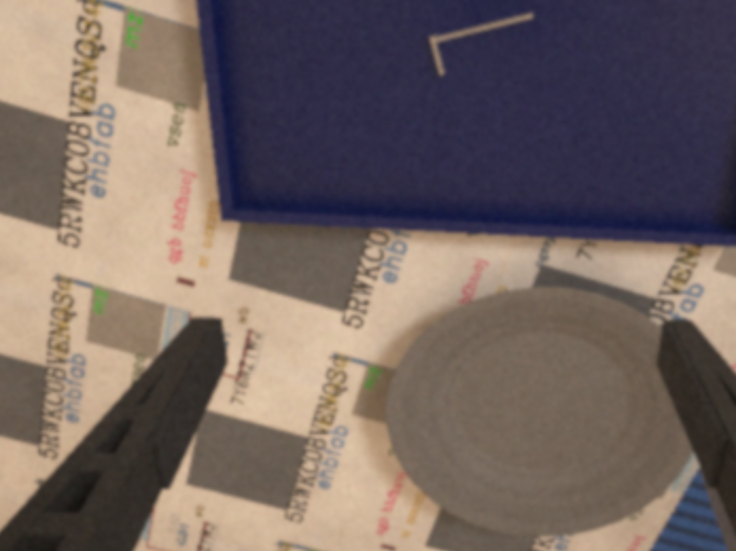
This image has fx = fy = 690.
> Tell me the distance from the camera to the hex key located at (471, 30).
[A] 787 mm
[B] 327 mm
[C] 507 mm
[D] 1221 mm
[B]
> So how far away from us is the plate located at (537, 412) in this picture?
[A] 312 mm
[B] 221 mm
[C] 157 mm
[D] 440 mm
[D]
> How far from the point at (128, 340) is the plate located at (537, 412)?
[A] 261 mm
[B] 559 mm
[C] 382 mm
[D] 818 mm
[A]
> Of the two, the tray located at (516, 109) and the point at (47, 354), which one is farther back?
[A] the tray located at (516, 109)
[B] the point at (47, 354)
[B]
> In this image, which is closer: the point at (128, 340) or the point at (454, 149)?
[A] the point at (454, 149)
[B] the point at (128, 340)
[A]
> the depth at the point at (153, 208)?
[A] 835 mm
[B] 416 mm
[B]
